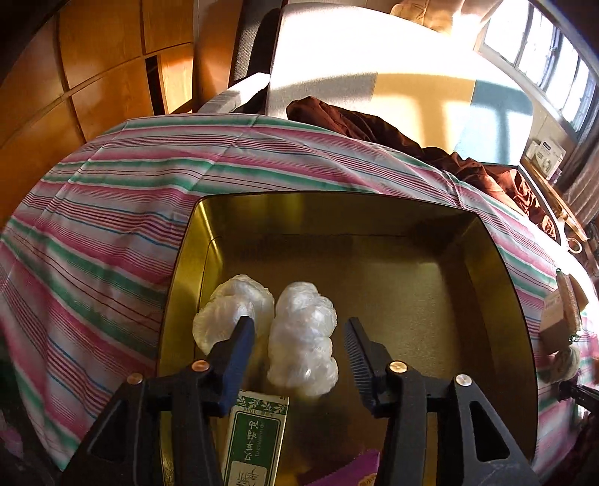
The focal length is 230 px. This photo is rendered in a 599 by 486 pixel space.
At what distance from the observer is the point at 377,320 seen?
6.81 inches

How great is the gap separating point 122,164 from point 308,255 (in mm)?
339

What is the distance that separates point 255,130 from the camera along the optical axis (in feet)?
1.041

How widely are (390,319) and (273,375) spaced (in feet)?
0.352

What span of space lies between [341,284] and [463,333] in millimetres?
132

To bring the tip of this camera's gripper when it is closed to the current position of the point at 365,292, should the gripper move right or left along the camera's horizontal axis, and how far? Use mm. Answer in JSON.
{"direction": "right", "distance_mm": 57}

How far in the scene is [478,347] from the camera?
16.1 centimetres

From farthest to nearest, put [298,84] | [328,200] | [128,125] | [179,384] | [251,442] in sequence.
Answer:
[298,84]
[128,125]
[328,200]
[251,442]
[179,384]

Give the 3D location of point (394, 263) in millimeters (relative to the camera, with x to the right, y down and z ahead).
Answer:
(91, 2, 204)

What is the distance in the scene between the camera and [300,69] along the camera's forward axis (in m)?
0.604

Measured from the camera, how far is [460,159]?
32.9 cm

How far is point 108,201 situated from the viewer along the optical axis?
0.737 feet

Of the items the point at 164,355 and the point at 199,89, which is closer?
the point at 164,355

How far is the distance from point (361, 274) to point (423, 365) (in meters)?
0.097

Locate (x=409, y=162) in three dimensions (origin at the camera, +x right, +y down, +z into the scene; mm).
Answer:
(178, -159, 311)

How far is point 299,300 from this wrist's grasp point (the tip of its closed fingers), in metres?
0.013

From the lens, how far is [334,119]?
0.375 meters

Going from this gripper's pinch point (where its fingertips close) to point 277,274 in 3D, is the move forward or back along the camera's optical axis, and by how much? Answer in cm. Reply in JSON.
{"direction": "forward", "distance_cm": 5.8}

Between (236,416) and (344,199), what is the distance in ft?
0.568

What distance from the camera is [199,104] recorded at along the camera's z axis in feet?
3.149

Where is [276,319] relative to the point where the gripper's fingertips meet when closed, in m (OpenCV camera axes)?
(-0.013, -0.001, 0.003)

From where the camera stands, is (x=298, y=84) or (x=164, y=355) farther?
(x=298, y=84)

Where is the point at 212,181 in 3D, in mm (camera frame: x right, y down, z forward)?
(-102, -95, 248)

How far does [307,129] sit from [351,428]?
0.377m

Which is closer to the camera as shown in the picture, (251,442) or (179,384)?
(179,384)

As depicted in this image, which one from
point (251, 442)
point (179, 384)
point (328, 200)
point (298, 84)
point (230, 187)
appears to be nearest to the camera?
point (179, 384)

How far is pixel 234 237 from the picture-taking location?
203mm
